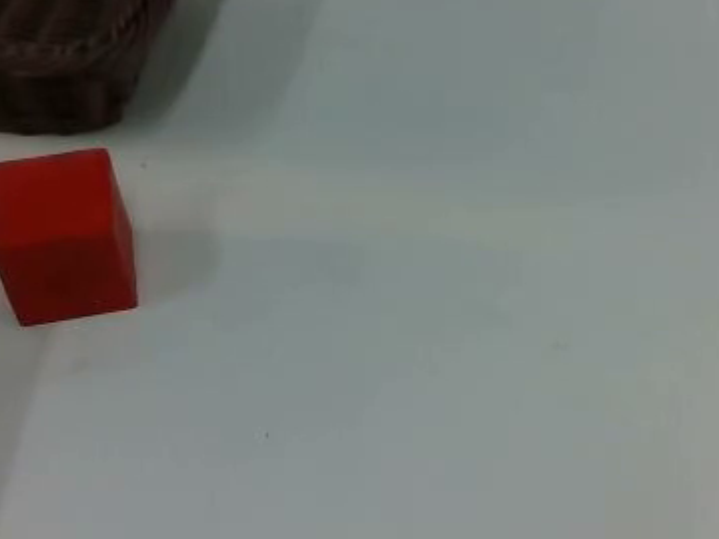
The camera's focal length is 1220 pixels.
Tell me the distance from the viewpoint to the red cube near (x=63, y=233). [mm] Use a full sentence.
The distance from the camera to the red cube near (x=63, y=233) is 475 mm.

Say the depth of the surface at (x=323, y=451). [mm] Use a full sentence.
From the viewpoint of this photo, the surface at (x=323, y=451) is 457 mm away.

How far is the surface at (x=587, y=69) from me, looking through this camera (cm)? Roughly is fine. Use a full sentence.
The camera sees the surface at (x=587, y=69) at a depth of 61 cm.

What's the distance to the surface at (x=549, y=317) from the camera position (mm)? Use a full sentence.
The surface at (x=549, y=317) lies at roughly 497 mm from the camera.

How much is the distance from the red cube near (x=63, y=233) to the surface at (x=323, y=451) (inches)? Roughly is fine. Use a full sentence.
The vector from the red cube near (x=63, y=233) to the surface at (x=323, y=451) has a length of 5 in.

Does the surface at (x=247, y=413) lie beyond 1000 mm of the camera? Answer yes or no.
No

